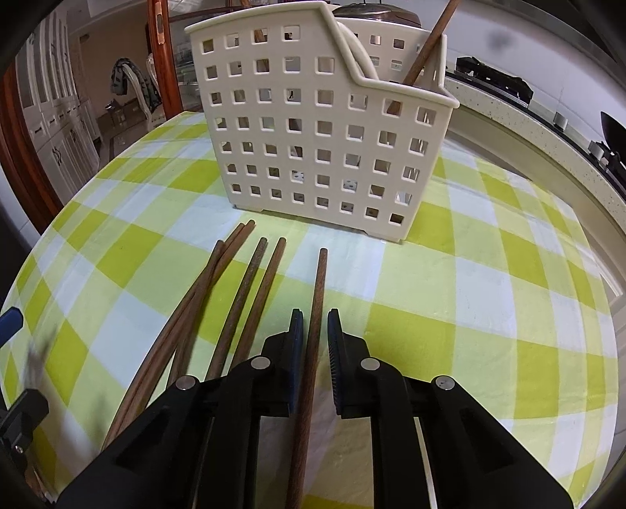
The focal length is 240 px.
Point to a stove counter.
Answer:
(548, 118)

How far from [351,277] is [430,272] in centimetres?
5.7

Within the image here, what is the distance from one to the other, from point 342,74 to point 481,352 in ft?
0.565

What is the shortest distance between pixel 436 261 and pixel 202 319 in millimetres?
161

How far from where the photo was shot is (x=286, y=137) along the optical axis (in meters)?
0.126

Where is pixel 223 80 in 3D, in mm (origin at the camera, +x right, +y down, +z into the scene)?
(-52, -101, 102)

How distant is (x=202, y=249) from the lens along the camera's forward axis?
0.164 m

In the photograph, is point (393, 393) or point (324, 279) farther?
point (324, 279)

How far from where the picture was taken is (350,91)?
95mm

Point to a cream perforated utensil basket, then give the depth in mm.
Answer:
[321,129], 118 mm

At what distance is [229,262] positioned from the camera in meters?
0.156

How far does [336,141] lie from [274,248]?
8.2cm

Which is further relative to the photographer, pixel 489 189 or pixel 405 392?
pixel 489 189

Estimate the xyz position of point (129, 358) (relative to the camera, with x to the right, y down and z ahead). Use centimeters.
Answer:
(-11.7, 6.3, 11.0)

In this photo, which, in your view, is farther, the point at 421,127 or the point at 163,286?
the point at 163,286

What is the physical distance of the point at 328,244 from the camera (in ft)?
0.548

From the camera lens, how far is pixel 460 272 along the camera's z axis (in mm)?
153

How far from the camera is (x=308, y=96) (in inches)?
4.02

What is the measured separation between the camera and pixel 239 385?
0.066 meters
